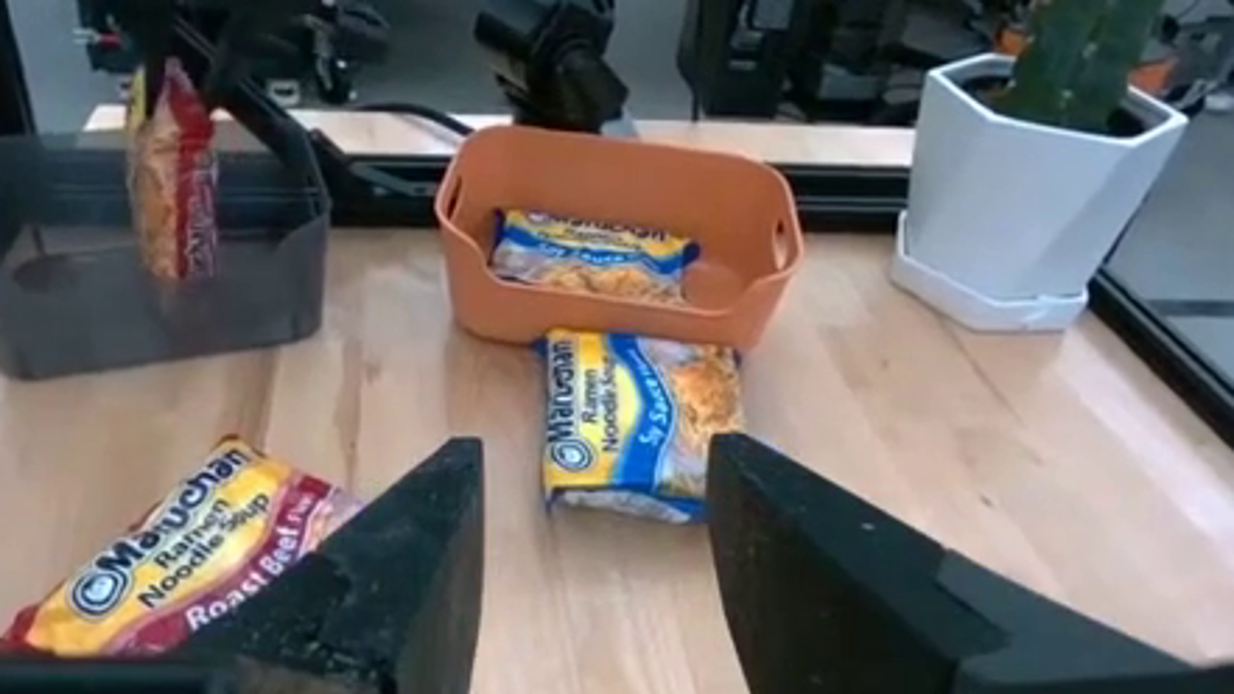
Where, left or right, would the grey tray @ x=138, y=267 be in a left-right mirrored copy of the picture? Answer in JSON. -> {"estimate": "right"}
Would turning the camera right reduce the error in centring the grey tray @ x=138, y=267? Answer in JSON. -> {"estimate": "no"}
